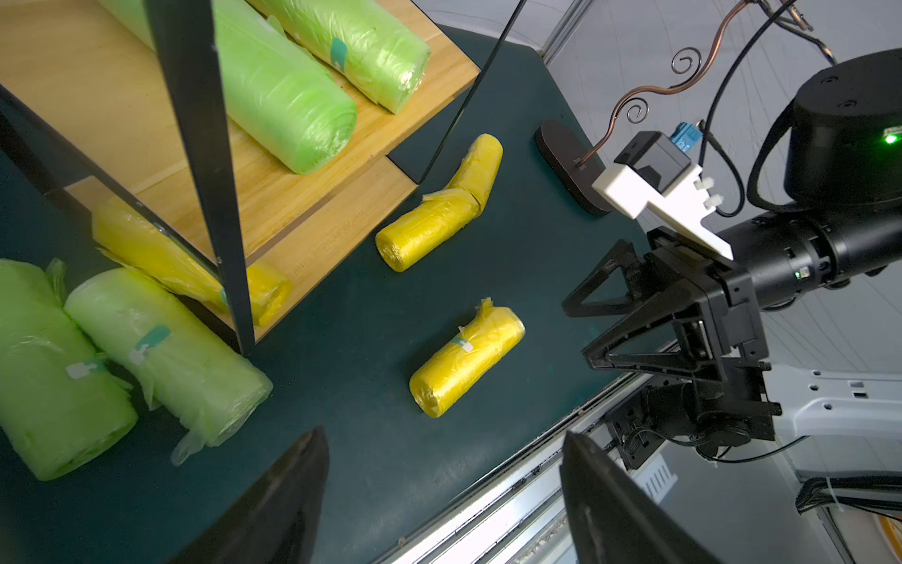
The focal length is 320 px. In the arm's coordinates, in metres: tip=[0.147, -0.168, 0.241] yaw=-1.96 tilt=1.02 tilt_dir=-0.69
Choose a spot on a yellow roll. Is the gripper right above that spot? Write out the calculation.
Yellow roll: at (484, 341)
Spot straight below the gripper: (335, 449)
Error right in the image ≈ 0.134 m
Error up in the image ≈ 0.095 m
Image right, in the arm's axes = (cos(yaw), sin(yaw)) = (cos(-1.96), sin(-1.96)) = (-0.379, -0.925)
Image up, in the arm's axes = (-sin(yaw), cos(yaw)) = (0.925, -0.379)
Move = error right · image right + error up · image up = 0.134 · (-0.379, -0.925) + 0.095 · (0.925, -0.379) = (0.037, -0.160) m
Target = tip + move = (0.147, -0.168) + (0.037, -0.160) = (0.184, -0.328) m
Length of the move = √(0.037² + (-0.160)²) = 0.164 m
Lined up (within 0.02 m)? 0.164 ≥ 0.02, so no
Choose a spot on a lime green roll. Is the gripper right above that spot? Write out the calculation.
Lime green roll: at (192, 374)
Spot straight below the gripper: (335, 449)
Error right in the image ≈ -0.110 m
Error up in the image ≈ 0.045 m
Image right, in the arm's axes = (cos(yaw), sin(yaw)) = (cos(-1.96), sin(-1.96)) = (-0.379, -0.925)
Image up, in the arm's axes = (-sin(yaw), cos(yaw)) = (0.925, -0.379)
Move = error right · image right + error up · image up = -0.110 · (-0.379, -0.925) + 0.045 · (0.925, -0.379) = (0.083, 0.085) m
Target = tip + move = (0.147, -0.168) + (0.083, 0.085) = (0.230, -0.083) m
Length of the move = √(0.083² + 0.085²) = 0.119 m
Lined up (within 0.02 m)? 0.119 ≥ 0.02, so no
